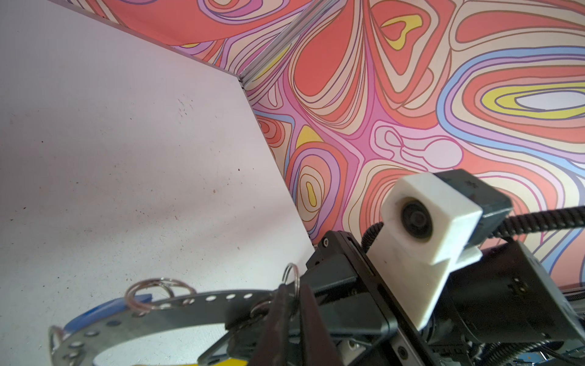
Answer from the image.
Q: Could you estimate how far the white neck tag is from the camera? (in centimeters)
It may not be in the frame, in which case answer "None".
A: None
Q: distance from camera to the blue tag? (in centimeters)
It may not be in the frame, in which case answer "None".
A: 7 cm
Q: What's the distance to the spot at (437, 225) from the camera position? (in centimeters)
A: 9 cm
